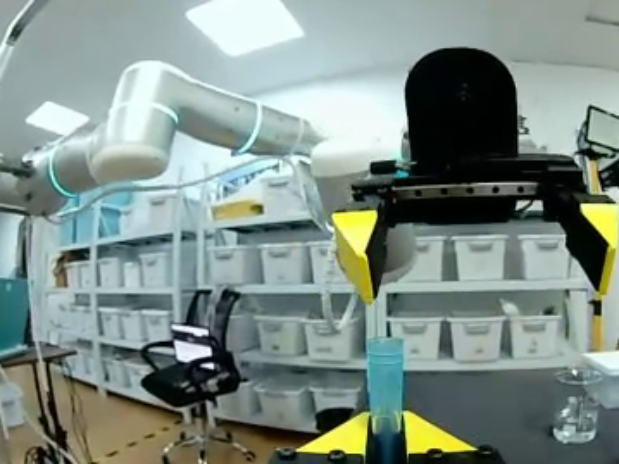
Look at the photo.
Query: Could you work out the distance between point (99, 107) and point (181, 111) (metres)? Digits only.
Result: 3.37
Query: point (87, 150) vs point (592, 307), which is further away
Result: point (592, 307)
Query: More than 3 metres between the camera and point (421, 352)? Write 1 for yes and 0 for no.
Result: 0
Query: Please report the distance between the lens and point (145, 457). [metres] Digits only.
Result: 1.64
